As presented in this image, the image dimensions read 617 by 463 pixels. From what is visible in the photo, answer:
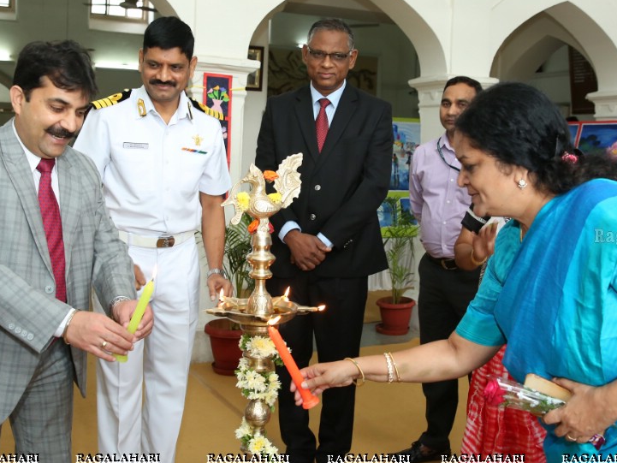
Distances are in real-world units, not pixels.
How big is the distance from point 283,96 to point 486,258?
4.04ft

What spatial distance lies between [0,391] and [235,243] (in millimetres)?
3524

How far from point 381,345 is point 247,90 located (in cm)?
321

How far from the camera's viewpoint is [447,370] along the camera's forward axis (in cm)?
209

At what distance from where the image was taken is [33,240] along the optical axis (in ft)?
7.09

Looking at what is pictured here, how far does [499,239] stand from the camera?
2.13 m

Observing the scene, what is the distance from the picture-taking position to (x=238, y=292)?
5702mm

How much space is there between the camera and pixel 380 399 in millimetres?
4900

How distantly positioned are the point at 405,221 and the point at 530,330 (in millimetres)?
6032

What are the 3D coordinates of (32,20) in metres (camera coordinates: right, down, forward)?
(-5.84, -4.45, 15.78)

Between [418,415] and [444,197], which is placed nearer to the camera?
[444,197]

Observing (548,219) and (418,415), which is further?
(418,415)

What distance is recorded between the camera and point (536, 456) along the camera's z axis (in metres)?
2.56

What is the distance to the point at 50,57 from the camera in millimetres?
2138

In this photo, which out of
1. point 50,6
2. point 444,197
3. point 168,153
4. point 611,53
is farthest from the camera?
point 50,6

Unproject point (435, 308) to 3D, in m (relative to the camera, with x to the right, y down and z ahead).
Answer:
(0.64, 0.39, 3.82)

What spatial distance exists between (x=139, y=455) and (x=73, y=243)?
111 centimetres

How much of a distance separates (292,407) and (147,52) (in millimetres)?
1720

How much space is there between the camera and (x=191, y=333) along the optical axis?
10.3 feet

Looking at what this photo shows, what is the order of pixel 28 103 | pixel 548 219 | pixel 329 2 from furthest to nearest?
pixel 329 2 → pixel 28 103 → pixel 548 219

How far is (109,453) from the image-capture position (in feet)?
9.69

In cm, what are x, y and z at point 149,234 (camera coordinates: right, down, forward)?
(-64, 1, 304)

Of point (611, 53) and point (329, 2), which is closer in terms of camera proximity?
point (611, 53)
